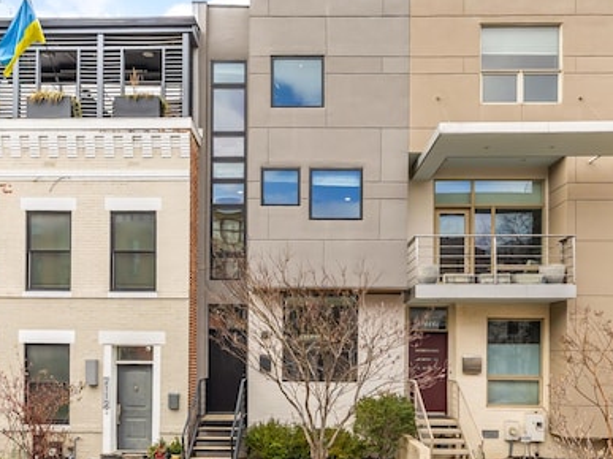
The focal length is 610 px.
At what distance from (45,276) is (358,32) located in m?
8.88

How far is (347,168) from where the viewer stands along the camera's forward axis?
45.3ft

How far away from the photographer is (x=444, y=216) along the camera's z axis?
14848 mm

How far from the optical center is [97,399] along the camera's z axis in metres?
13.0

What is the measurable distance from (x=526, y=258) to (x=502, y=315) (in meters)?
1.51

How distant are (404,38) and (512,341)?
750 centimetres

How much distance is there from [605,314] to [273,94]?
890 centimetres

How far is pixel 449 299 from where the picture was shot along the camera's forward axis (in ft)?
44.1

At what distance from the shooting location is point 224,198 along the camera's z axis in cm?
1449

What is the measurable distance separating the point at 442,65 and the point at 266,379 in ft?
26.8

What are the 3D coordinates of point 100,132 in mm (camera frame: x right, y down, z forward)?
(-4471, -2115, 13302)

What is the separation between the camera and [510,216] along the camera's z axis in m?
14.8

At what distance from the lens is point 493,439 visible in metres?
14.0

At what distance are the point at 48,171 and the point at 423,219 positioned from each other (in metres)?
8.60

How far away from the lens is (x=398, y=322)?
1386 centimetres

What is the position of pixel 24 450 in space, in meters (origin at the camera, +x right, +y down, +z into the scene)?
(-5.49, 4.30, 11.90)

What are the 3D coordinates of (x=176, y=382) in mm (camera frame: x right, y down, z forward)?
(-2776, 3269, 13052)

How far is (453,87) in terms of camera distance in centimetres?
1398

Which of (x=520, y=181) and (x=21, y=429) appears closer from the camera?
(x=21, y=429)
